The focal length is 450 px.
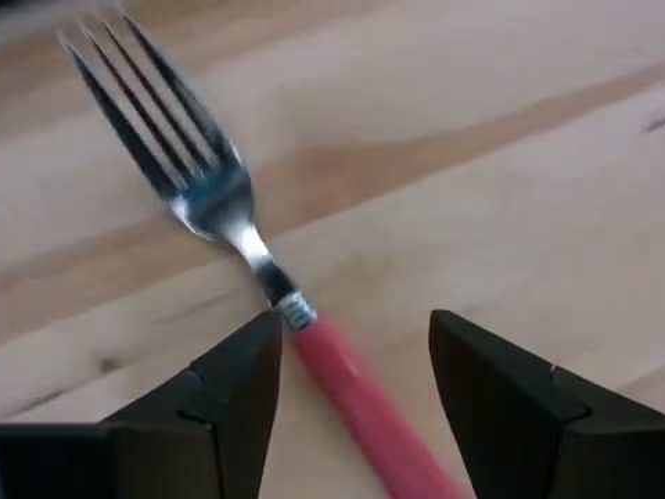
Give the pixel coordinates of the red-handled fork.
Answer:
(345, 381)

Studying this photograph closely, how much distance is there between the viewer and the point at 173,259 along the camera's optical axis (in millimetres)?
138

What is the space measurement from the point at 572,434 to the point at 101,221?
133 mm

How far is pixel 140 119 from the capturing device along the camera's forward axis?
0.456ft

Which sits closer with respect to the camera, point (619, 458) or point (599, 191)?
point (619, 458)

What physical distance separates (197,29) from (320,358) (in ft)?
0.36

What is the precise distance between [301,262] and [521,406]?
0.279ft

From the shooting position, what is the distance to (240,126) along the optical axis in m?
0.14

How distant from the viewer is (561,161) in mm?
153

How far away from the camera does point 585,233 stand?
15.3cm

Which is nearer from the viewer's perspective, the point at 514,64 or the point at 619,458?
the point at 619,458

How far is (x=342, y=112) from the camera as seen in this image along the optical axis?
0.481ft

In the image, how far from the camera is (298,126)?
14.5 centimetres

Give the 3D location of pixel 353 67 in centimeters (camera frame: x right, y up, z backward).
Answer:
(0.7, 6.0, -14.8)

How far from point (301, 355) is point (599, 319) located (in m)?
0.10

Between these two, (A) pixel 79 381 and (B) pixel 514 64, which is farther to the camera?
(B) pixel 514 64

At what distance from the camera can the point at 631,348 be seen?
15.2cm

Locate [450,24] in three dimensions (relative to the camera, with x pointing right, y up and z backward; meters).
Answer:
(0.040, 0.076, -0.152)
